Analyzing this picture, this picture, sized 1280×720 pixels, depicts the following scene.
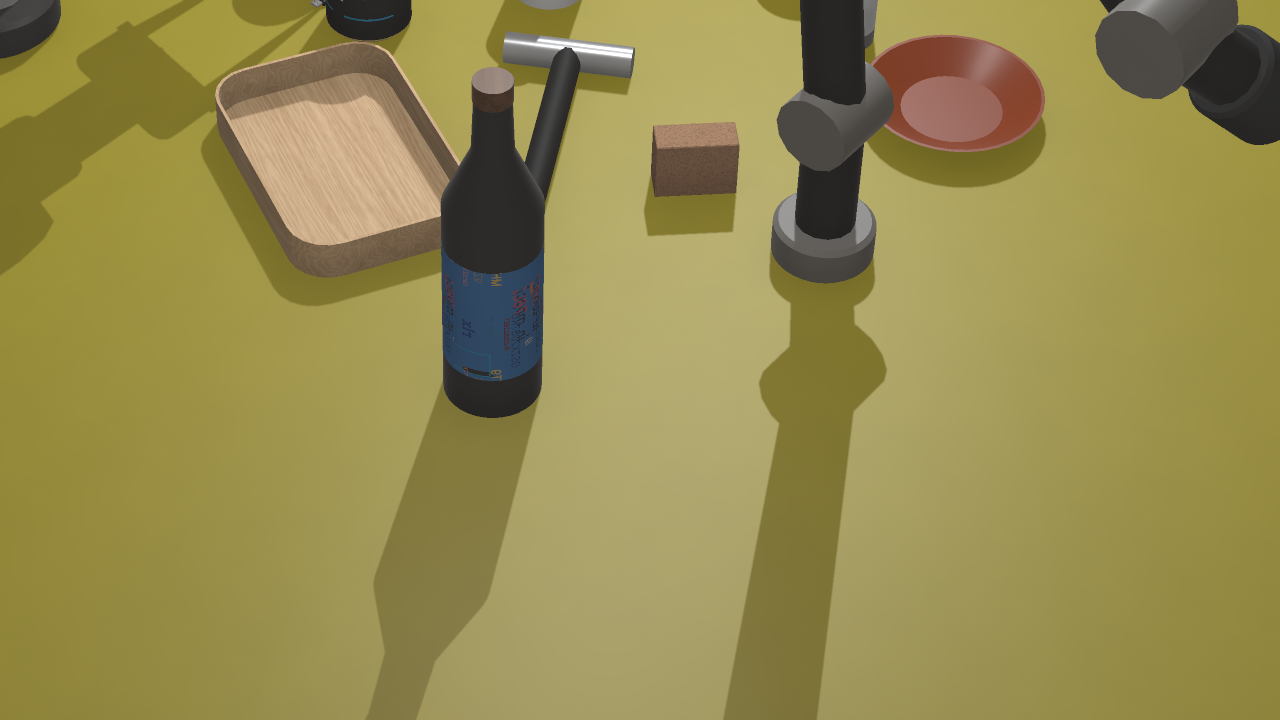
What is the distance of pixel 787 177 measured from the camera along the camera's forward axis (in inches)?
103.77

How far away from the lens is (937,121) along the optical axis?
2.687 metres

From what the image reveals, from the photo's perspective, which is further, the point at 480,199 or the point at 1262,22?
the point at 1262,22

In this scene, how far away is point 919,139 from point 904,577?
0.476 metres

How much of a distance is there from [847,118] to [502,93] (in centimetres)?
32.5

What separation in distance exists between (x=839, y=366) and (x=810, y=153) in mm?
167

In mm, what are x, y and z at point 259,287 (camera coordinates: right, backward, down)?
(-301, -2521, -57)

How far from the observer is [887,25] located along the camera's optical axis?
109.59 inches

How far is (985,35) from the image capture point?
277.8 centimetres

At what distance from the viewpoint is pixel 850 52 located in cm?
240.9

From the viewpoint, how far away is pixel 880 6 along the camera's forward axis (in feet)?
9.194

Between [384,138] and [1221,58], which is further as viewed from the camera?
[384,138]

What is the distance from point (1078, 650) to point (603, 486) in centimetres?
37.3

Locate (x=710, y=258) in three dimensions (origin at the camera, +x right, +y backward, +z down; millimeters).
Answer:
(57, -2562, -82)

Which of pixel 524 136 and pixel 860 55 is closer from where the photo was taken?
pixel 860 55

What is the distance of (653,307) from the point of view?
2.519 m

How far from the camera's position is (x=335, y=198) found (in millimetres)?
2594
